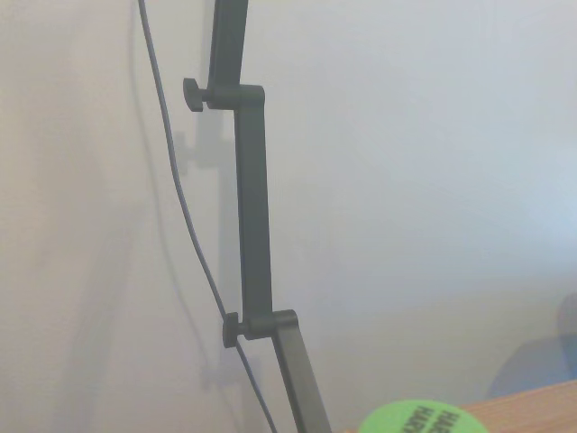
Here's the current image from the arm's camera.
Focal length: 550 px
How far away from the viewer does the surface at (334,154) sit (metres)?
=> The surface at (334,154) lies at roughly 0.71 metres from the camera.
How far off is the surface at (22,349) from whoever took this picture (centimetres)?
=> The distance between the lens and the surface at (22,349) is 59 centimetres.
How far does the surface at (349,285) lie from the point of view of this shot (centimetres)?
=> The surface at (349,285) has a depth from the camera of 77 centimetres.
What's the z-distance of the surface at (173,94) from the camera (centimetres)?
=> The estimated depth of the surface at (173,94) from the camera is 60 centimetres.
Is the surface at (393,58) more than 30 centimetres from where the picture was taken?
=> Yes.
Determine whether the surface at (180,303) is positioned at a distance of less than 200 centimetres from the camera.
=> Yes.
